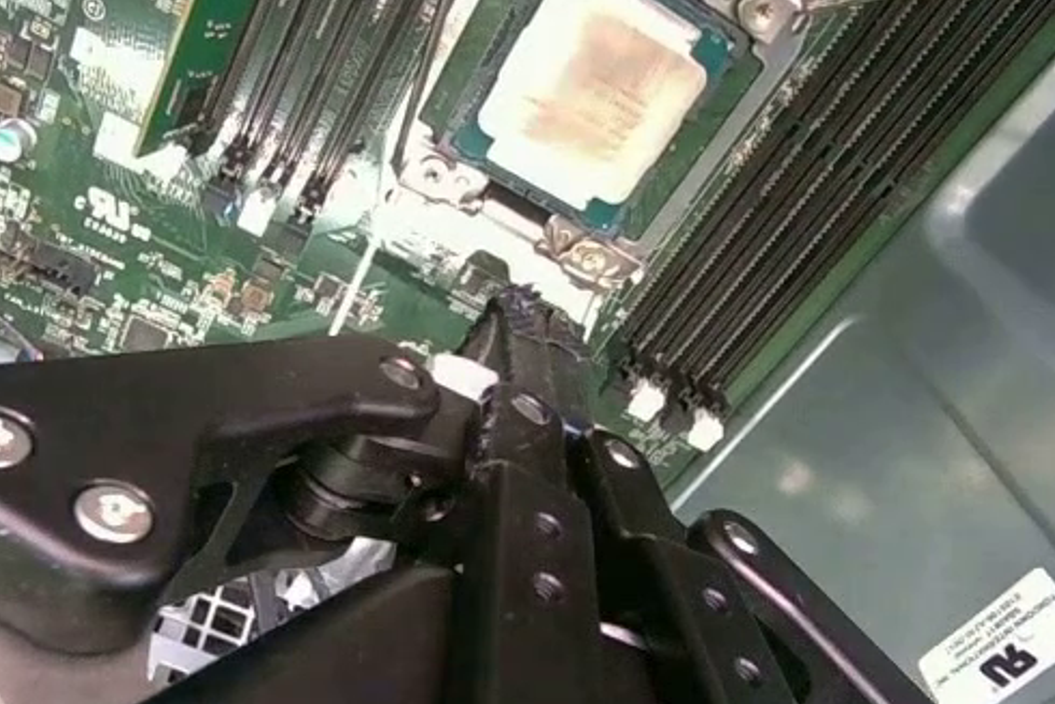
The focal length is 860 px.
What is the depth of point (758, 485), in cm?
23.6
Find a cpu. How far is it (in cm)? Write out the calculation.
Pixel: (606, 80)
Endpoints: (530, 183), (652, 1)
Apparent size = sqrt((652 - 530)^2 + (183 - 1)^2) = 219 px
Actual size ≈ 4.9 cm
Depth = focal length * actual size / apparent size = 860 * 4.9 / 219 = 19.2 cm
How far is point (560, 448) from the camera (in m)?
0.118
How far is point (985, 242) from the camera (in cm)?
20.0
